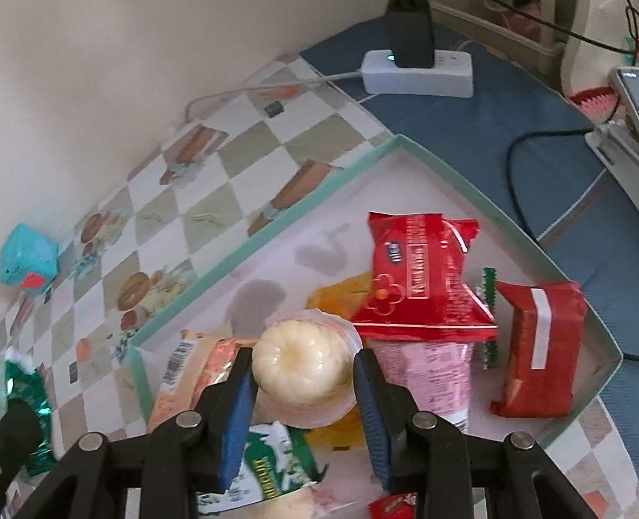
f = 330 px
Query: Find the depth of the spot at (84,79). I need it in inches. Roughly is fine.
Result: 12 in
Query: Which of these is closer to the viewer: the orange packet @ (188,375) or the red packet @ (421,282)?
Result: The red packet
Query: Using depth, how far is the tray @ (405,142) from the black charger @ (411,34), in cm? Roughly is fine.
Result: 12 cm
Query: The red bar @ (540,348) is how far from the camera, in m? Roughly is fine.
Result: 0.15 m
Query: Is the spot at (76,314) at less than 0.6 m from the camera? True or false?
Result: True
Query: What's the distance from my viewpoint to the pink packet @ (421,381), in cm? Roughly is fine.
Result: 15 cm
